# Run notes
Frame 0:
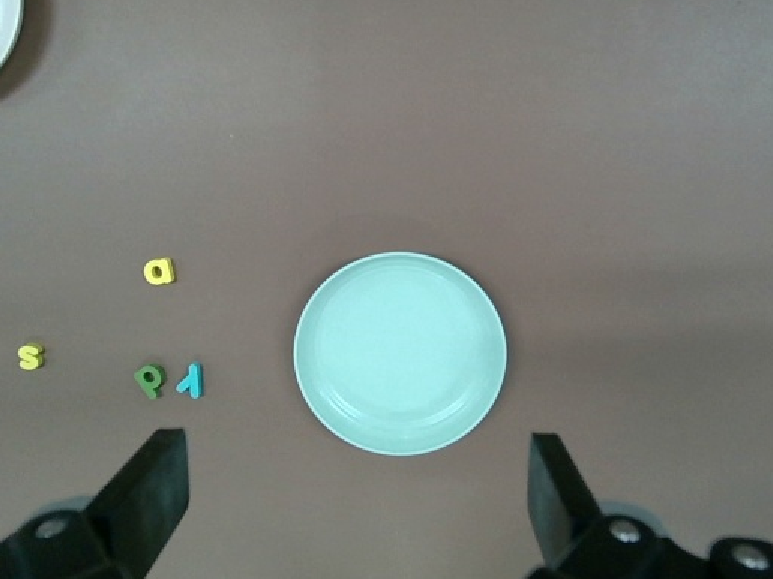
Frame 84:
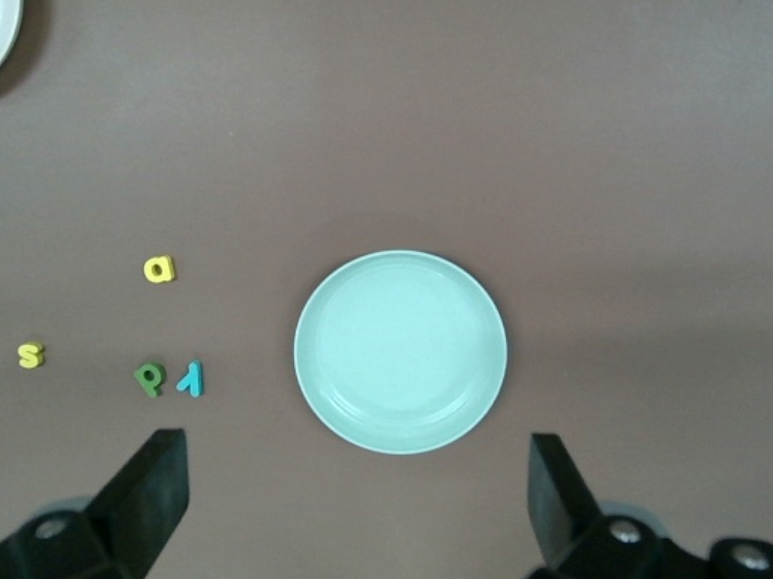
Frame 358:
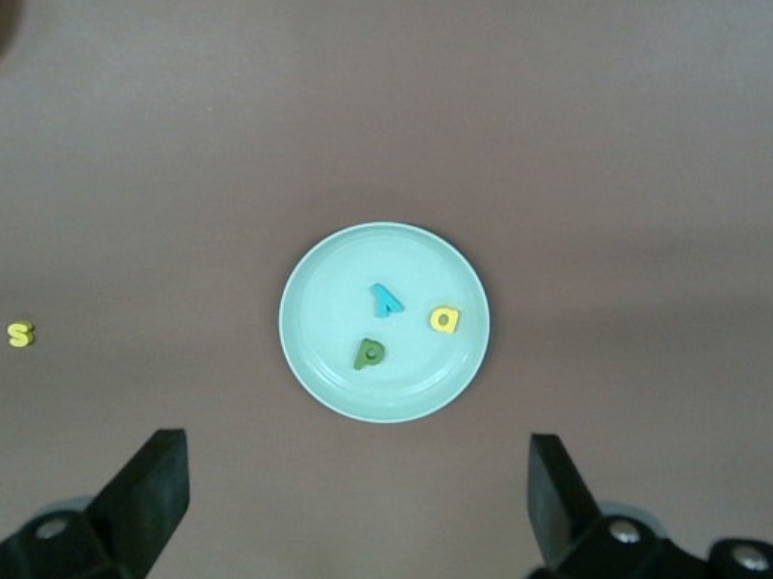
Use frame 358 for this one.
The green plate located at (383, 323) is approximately 7.8 in in width.
